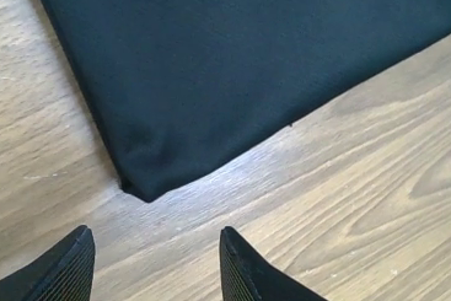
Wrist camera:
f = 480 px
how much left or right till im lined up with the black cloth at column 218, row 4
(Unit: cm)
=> right: 2.4 cm
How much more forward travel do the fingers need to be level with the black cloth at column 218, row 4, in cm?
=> 8.9 cm
